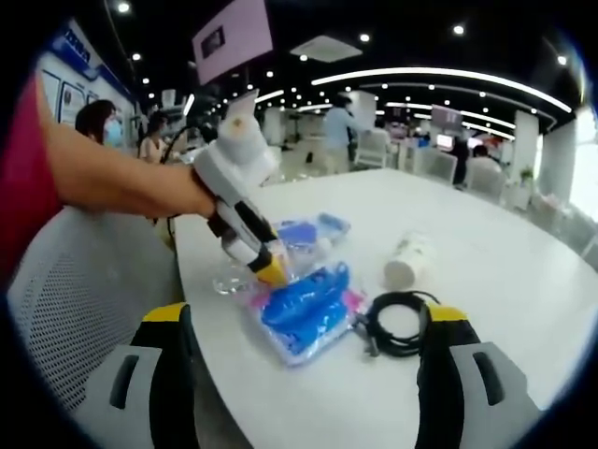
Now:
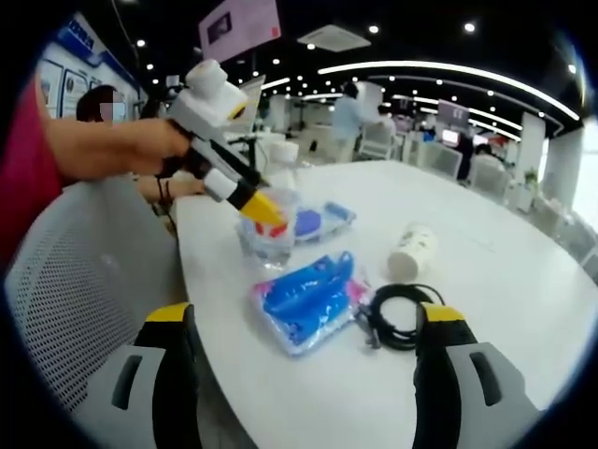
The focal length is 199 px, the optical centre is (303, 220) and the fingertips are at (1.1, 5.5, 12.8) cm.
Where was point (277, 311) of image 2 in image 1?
[276, 322]
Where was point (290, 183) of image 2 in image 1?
[287, 197]
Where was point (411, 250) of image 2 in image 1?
[407, 258]
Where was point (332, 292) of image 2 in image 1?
[329, 302]
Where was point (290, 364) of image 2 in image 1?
[288, 374]
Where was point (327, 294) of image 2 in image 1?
[324, 304]
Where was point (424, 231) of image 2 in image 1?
[420, 238]
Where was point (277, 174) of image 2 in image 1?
[275, 188]
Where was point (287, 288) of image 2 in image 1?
[284, 300]
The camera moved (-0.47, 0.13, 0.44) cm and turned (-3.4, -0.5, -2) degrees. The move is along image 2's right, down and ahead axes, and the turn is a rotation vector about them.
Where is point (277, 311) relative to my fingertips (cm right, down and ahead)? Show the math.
Match in image 1: (276, 322)
Lens distortion: small
Corrected for the turn = (276, 322) rotated by (3.4, 0.5, 2) degrees = (275, 306)
Shift in y = 306 - 311 = -5 px, too small to triangulate
Estimated depth ≈ 18.7 cm
Right of the camera ≈ -2.6 cm
Down from the camera ≈ 9.2 cm
Offset = (right, down, depth) - fingertips = (-2.6, 9.2, 18.7) - (1.1, 5.5, 12.8) = (-3.7, 3.7, 5.9) cm
Between the fingers? no
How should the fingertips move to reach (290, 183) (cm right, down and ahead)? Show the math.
Match in image 1: (287, 197)
Lens distortion: small
Corrected for the turn = (287, 197) rotated by (3.4, 0.5, 2) degrees = (290, 184)
Shift in y = 184 - 183 = 1 px, too small to triangulate
Estimated depth ≈ 22.5 cm
Right of the camera = (x - centre x) · depth / focal length = (290 - 303) · 22.5 / 199 = -1.5 cm
Down from the camera = (y - centre y) · depth / focal length = (183 - 220) · 22.5 / 199 = -4.2 cm
Offset = (right, down, depth) - fingertips = (-1.5, -4.2, 22.5) - (1.1, 5.5, 12.8) = (-2.6, -9.7, 9.7) cm
Between the fingers? no
